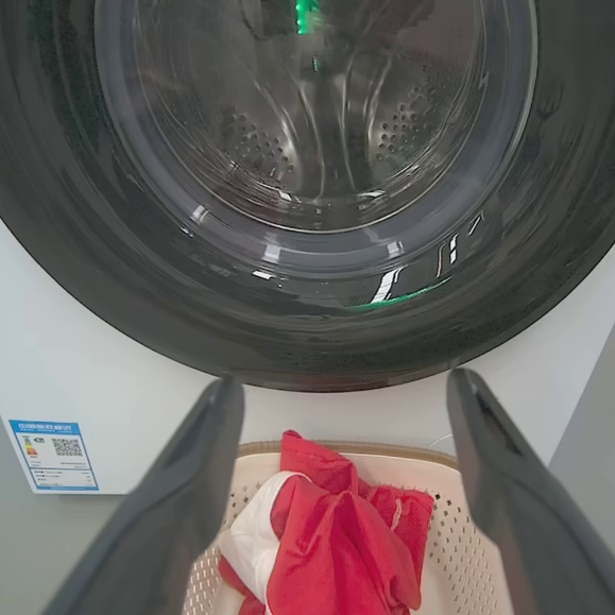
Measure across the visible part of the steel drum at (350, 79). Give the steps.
Actual size ≈ 28.5 cm
Edge pixels: (103, 79), (530, 79)
Apparent size = 530 - 103 = 427 px
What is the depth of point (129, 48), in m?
0.335
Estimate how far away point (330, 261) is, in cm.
42.1
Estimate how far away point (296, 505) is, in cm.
39.1
